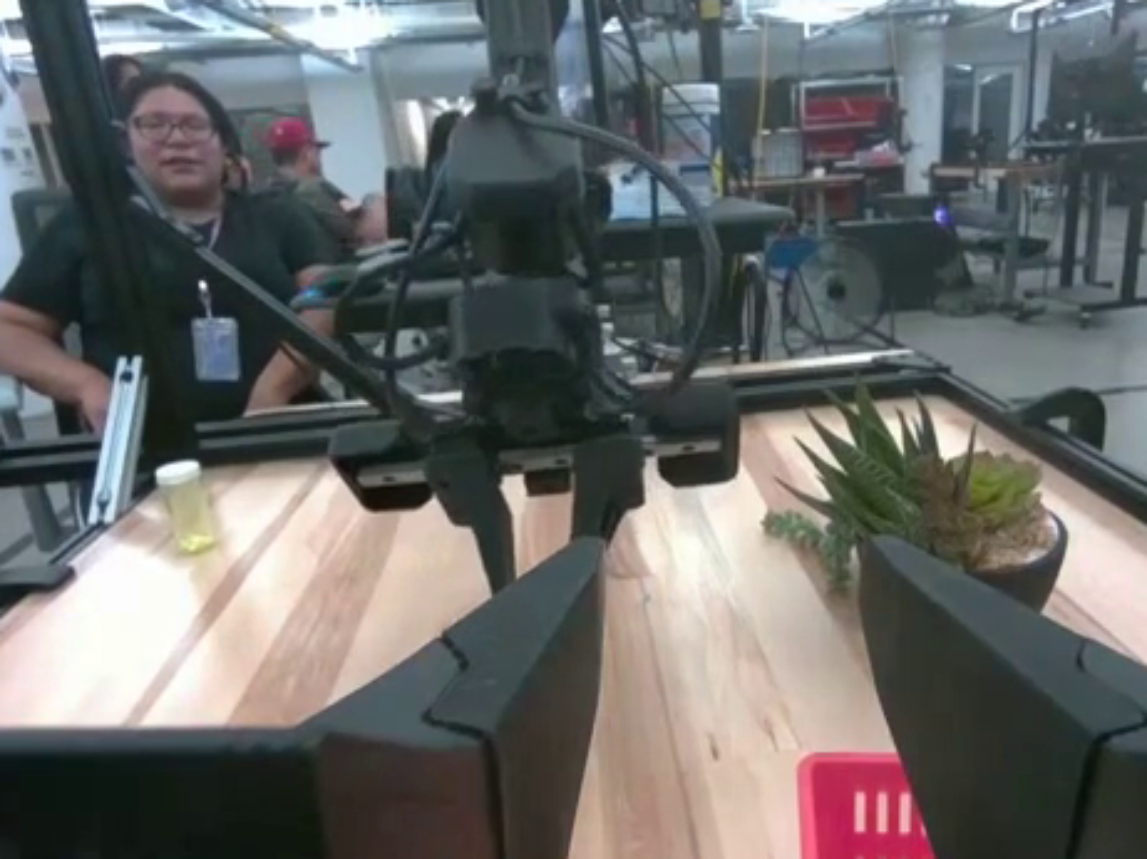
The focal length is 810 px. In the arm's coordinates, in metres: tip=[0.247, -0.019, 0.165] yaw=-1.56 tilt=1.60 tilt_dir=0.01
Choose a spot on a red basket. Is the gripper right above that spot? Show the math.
Red basket: at (862, 830)
Going straight down, the gripper lands: below the image
Offset right in the image ≈ 0.052 m
Offset up in the image ≈ 0.105 m
Image right, in the arm's axes = (cos(yaw), sin(yaw)) = (cos(-1.56), sin(-1.56)) = (0.011, -1.000)
Image up, in the arm's axes = (-sin(yaw), cos(yaw)) = (1.000, 0.011)
Move = offset right × image right + offset up × image up = 0.052 × (0.011, -1.000) + 0.105 × (1.000, 0.011) = (0.106, -0.051) m
Target = tip + move = (0.247, -0.019) + (0.106, -0.051) = (0.353, -0.070) m
Distance to move = √(0.106² + (-0.051)²) = 0.118 m
Lined up (within 0.02 m)? 0.118 ≥ 0.02, so no
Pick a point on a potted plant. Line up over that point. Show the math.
Potted plant: at (957, 502)
Going straight down, the gripper lands: below the image
Offset right in the image ≈ 0.128 m
Offset up in the image ≈ 0.250 m
Image right, in the arm's axes = (cos(yaw), sin(yaw)) = (cos(-1.56), sin(-1.56)) = (0.011, -1.000)
Image up, in the arm's axes = (-sin(yaw), cos(yaw)) = (1.000, 0.011)
Move = offset right × image right + offset up × image up = 0.128 × (0.011, -1.000) + 0.250 × (1.000, 0.011) = (0.251, -0.125) m
Target = tip + move = (0.247, -0.019) + (0.251, -0.125) = (0.498, -0.144) m
Distance to move = √(0.251² + (-0.125)²) = 0.280 m
Already lined up (within 0.02 m)? 0.280 ≥ 0.02, so no
